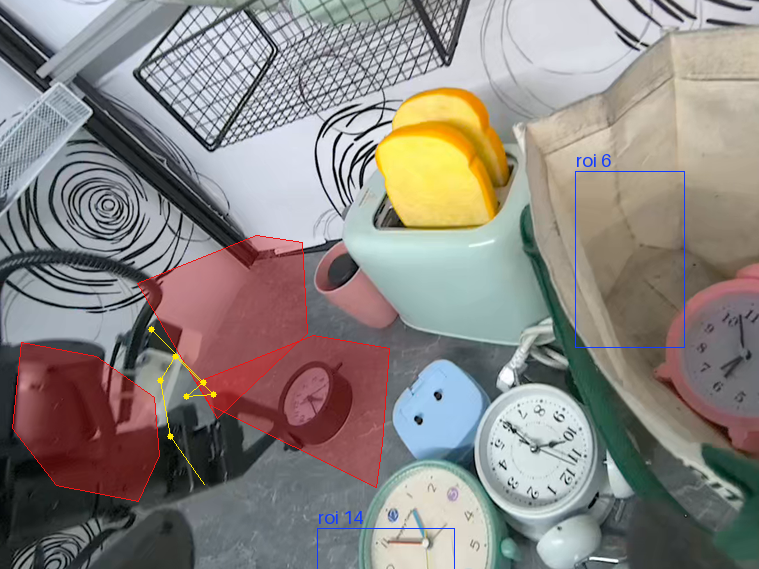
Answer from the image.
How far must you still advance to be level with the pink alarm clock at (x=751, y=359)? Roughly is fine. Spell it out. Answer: Two hundred twenty millimetres.
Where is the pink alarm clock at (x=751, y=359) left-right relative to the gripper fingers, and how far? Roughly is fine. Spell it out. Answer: Right two hundred fifty-four millimetres.
